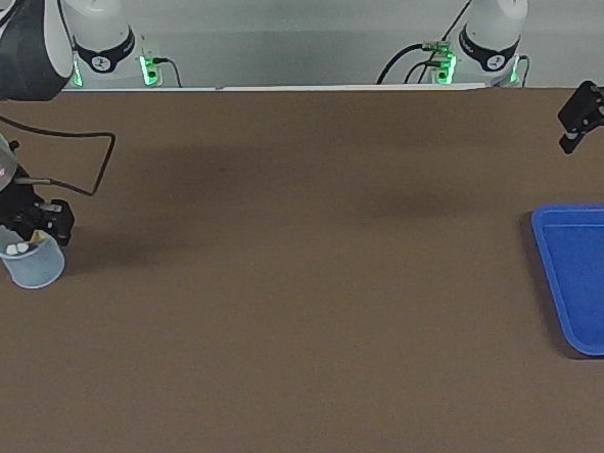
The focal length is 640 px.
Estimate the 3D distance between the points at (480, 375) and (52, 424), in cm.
59.9
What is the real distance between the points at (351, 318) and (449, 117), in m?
0.466
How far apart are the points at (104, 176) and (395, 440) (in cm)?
65.2
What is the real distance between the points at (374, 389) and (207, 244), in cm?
35.1
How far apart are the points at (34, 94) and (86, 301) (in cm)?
39.2
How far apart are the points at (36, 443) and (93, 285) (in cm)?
24.1
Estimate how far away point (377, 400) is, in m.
0.893
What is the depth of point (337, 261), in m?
1.021
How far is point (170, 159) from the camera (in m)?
1.137
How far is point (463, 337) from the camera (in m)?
0.949
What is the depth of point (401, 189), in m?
1.107
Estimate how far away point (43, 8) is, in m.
0.679
